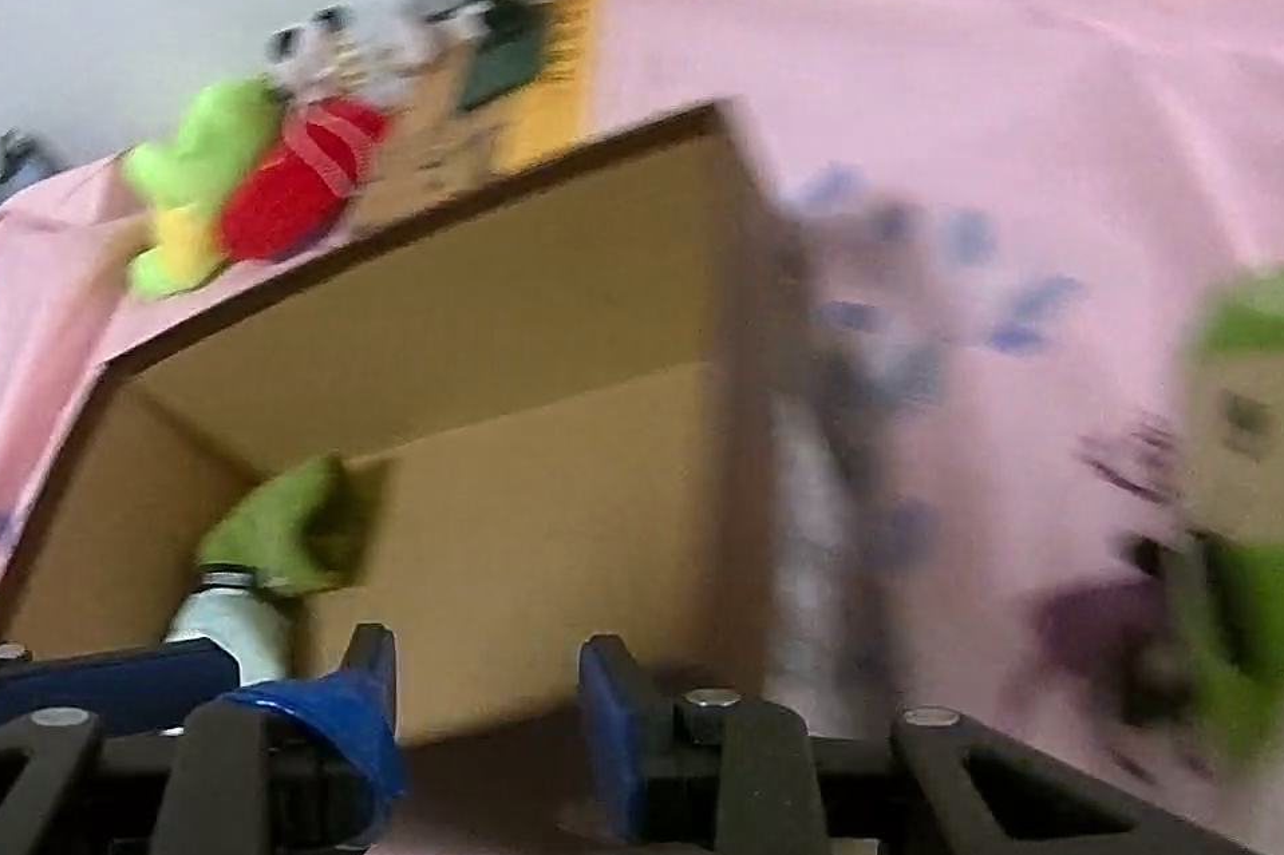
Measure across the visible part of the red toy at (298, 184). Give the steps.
Physical span ~ 14.4 cm
Edges: (243, 259), (360, 102)
Apparent span = sqrt((360 - 243)**2 + (259 - 102)**2) = 196 px
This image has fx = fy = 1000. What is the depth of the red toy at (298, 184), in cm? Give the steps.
Distance = focal length * physical span / apparent span = 1000 * 14.4 / 196 = 73.5 cm
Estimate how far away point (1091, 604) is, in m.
0.24
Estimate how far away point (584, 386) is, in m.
0.42
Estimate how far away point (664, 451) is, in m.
0.38
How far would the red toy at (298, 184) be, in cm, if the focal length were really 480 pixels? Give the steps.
Distance = focal length * physical span / apparent span = 480 * 14.4 / 196 = 35.3 cm
